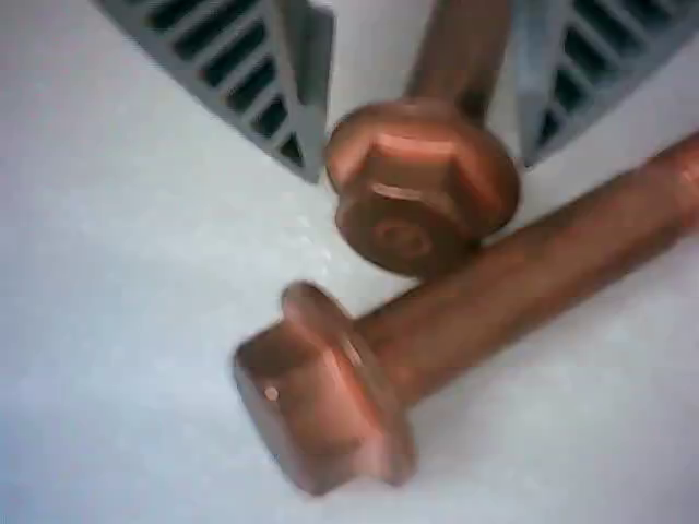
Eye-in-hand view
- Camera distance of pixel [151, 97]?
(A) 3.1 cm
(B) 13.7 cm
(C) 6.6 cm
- B
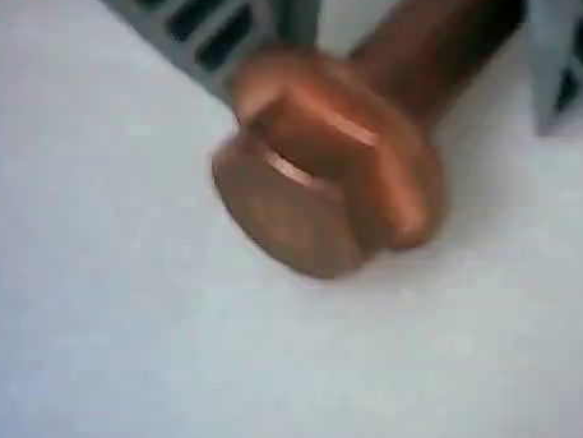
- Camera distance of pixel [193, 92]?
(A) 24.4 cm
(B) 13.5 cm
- B
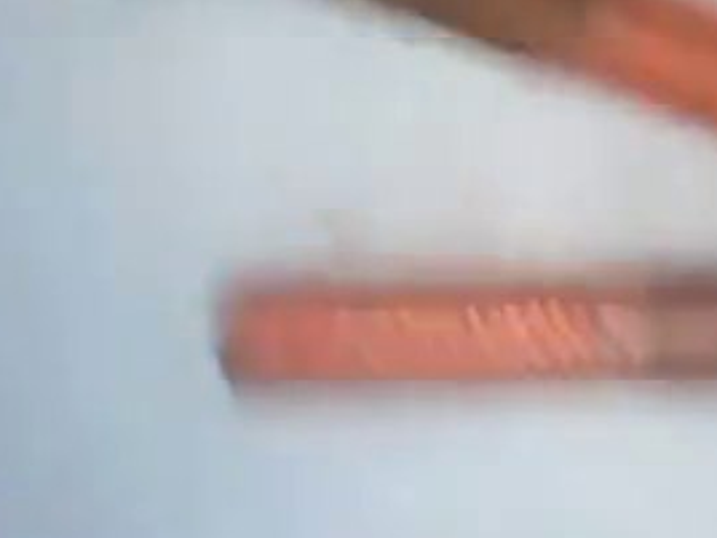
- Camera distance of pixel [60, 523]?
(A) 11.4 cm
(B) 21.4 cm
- B
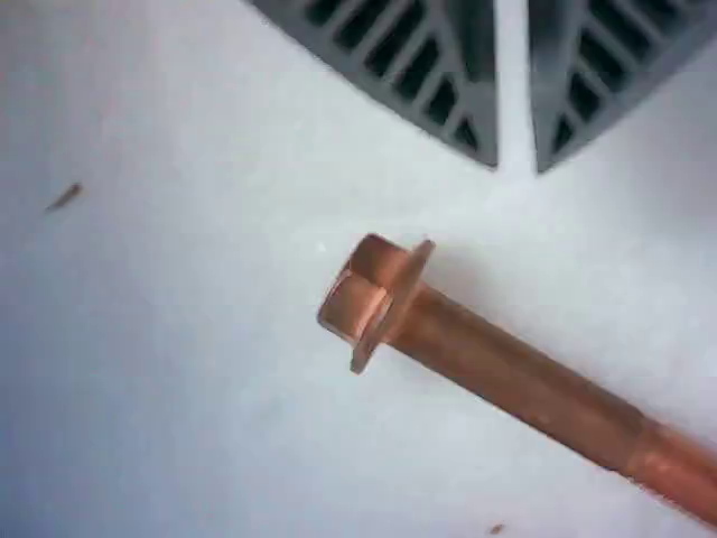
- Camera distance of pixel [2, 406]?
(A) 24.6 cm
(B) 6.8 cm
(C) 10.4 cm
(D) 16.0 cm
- D
